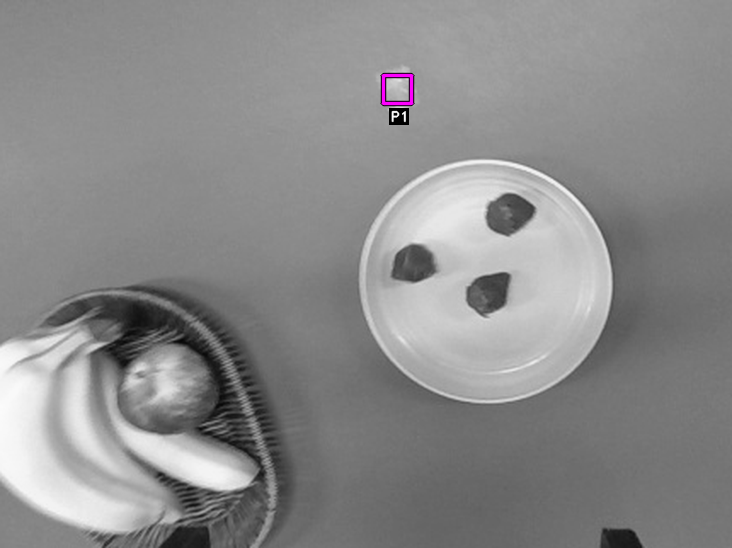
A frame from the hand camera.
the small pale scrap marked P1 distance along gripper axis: 36.9 centimetres
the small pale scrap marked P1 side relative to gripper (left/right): left
